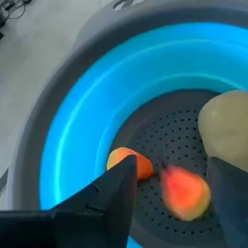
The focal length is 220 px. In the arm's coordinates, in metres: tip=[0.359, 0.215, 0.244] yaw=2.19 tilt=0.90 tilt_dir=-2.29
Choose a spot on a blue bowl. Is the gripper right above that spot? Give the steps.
Blue bowl: at (61, 145)
Where the gripper would land: (190, 193)
Offset right in the image: about -0.085 m
Offset up in the image: about 0.030 m
Image right, in the arm's axes = (cos(yaw), sin(yaw)) = (cos(2.19), sin(2.19)) = (-0.580, 0.814)
Image up, in the arm's axes = (-sin(yaw), cos(yaw)) = (-0.814, -0.580)
Move = offset right * image right + offset up * image up = -0.085 * (-0.580, 0.814) + 0.030 * (-0.814, -0.580) = (0.025, -0.087) m
Target = tip + move = (0.359, 0.215) + (0.025, -0.087) = (0.384, 0.128) m
Length of the move = sqrt(0.025^2 + (-0.087)^2) = 0.091 m
Lined up (within 0.02 m)? 0.091 >= 0.02, so no
